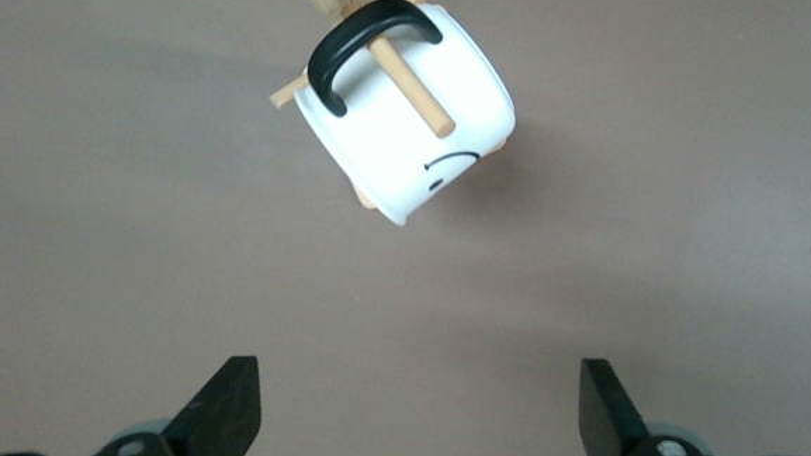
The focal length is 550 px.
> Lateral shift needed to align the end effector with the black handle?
0.019 m left.
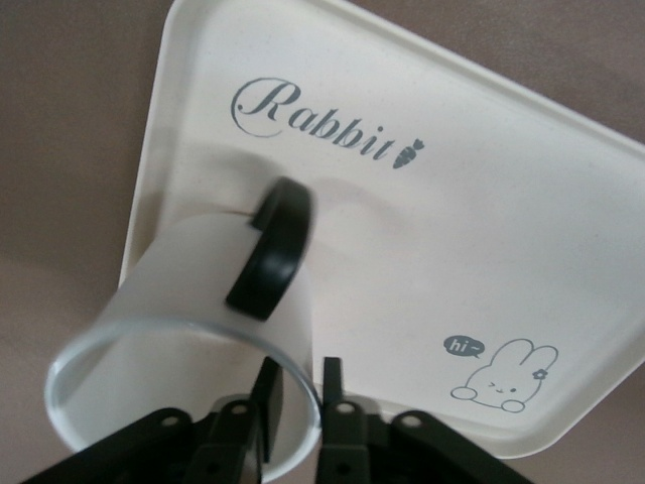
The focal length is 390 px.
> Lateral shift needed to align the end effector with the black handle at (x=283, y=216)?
0.004 m left.
